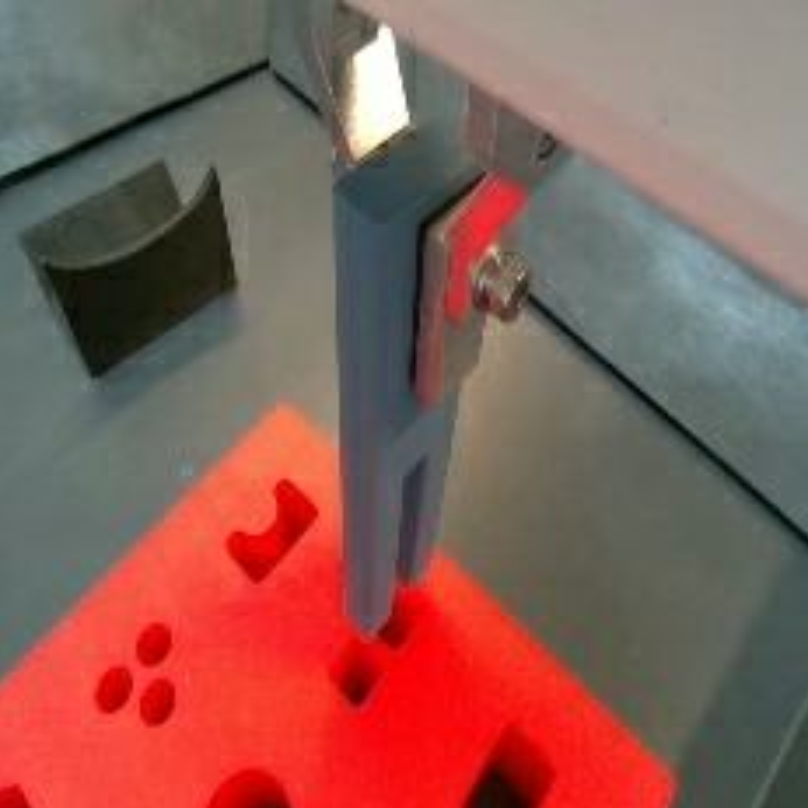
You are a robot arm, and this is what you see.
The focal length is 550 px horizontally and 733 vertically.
Question: Please identify which of the object at (x=327, y=753) and the object at (x=138, y=267) is nearest the camera. Answer in JSON.
Answer: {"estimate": "object at (x=327, y=753)"}

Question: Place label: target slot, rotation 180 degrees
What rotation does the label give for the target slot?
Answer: The label gives a rotation of 180 degrees.

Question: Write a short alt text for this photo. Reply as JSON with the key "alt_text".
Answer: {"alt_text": "A gripper holds a two-pronged blue-grey part above a board with variously shaped holes, while a dark curved piece rests on the grey surface nearby."}

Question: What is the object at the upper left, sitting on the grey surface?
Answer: A dark block with a curved cutout

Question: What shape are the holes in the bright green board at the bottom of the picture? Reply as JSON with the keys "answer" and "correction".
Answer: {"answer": "Several shapes, including round and rectangular", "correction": "The board is red, not green."}

Question: So how far is the object at (x=327, y=753) from the object at (x=138, y=267)? (in centimeters) Answer in JSON.
Answer: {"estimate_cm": 27.5}

